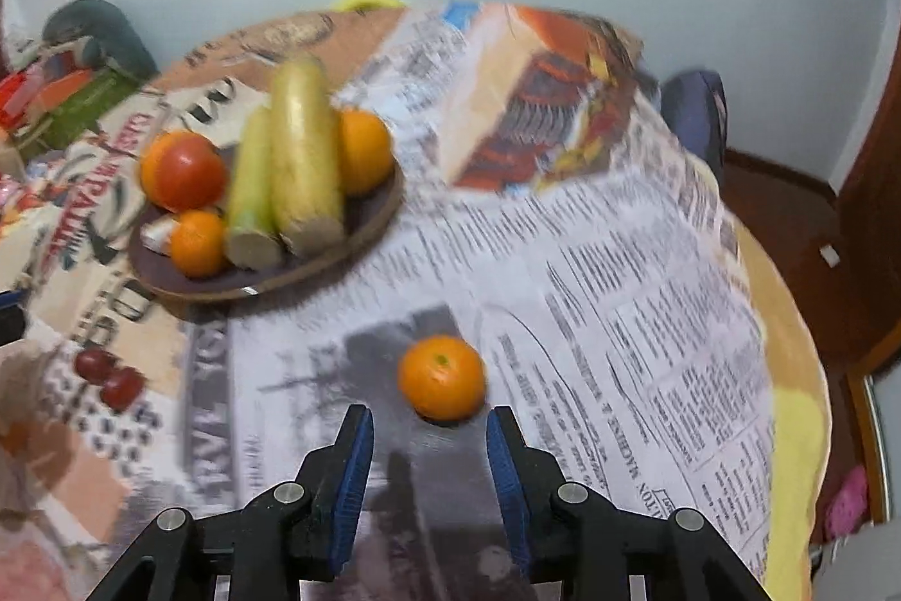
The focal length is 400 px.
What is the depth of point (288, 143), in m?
0.17
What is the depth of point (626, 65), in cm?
36.1
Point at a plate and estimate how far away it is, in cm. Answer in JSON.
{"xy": [368, 214], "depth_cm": 21.7}
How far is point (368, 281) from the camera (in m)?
0.20
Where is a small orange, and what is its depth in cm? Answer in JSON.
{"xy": [439, 371], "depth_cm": 14.9}
